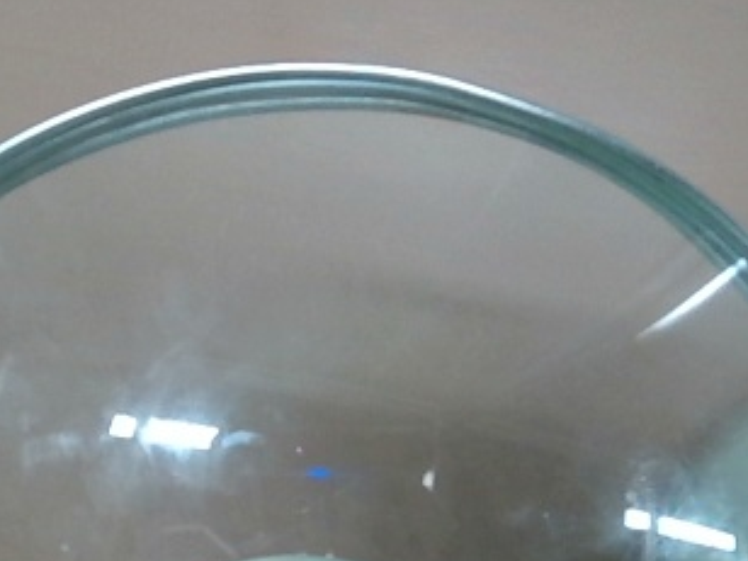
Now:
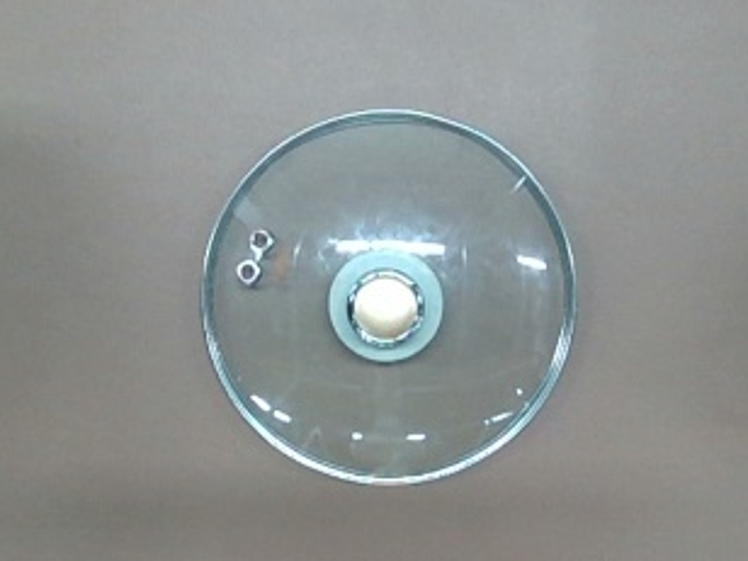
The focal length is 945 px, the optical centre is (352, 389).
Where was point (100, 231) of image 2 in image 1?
out of view
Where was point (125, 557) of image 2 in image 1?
out of view
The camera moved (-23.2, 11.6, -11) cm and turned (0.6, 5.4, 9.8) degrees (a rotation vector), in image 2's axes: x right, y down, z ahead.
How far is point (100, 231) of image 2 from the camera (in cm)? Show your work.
In image 1: out of view, so can't triangulate
Depth by eye ≈ 60.6 cm
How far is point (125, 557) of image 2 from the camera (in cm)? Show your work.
In image 1: out of view, so can't triangulate
Depth by eye ≈ 63.7 cm
